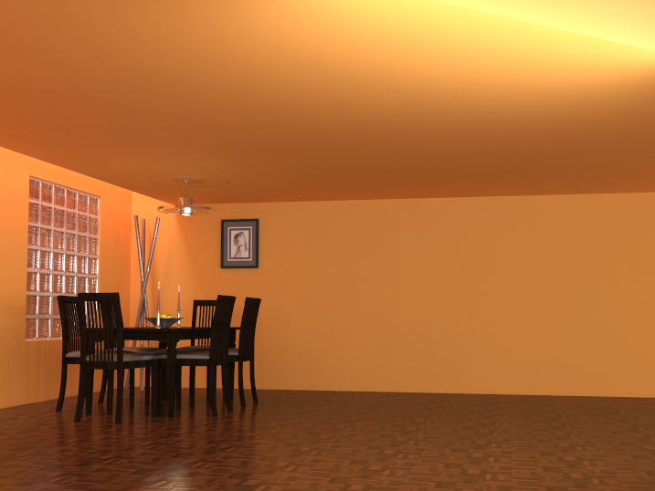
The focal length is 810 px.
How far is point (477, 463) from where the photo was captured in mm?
3568

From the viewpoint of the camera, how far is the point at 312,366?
7272mm

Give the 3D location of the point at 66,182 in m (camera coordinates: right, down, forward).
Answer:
(-2.13, -0.51, 6.68)

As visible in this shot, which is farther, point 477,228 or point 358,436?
point 477,228

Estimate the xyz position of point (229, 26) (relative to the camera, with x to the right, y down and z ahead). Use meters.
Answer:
(-0.36, -0.80, 3.01)

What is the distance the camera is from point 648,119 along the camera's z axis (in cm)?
431

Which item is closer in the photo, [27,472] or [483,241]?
[27,472]

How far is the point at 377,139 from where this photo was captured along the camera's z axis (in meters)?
4.85

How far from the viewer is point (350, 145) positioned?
503 cm

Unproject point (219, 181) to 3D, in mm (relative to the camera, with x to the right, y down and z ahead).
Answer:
(-839, -501, 6366)

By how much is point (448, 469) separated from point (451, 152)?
2.40 meters

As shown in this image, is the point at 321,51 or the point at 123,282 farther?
the point at 123,282

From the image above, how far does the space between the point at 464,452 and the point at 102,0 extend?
8.37 feet

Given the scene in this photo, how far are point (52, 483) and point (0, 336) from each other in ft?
9.62

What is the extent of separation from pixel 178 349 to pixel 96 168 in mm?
1548

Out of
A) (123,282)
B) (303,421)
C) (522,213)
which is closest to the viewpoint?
(303,421)

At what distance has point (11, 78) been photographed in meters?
3.71

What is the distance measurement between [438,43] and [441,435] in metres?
2.23

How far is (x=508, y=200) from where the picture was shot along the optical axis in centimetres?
701

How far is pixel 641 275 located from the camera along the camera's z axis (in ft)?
22.0

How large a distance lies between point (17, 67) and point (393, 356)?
14.5 ft

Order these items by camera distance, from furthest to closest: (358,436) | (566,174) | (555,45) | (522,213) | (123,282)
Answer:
1. (123,282)
2. (522,213)
3. (566,174)
4. (358,436)
5. (555,45)

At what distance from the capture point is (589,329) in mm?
6764
